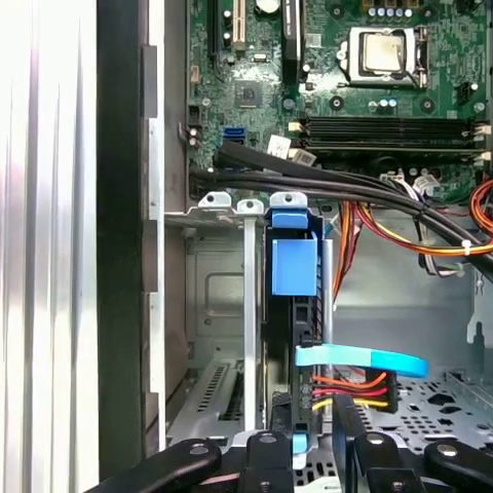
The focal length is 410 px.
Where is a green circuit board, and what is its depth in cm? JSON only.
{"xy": [239, 89], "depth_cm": 32.9}
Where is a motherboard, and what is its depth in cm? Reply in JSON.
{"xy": [361, 86], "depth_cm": 33.1}
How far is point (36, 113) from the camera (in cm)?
34.0
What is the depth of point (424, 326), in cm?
35.3
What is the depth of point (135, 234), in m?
0.17
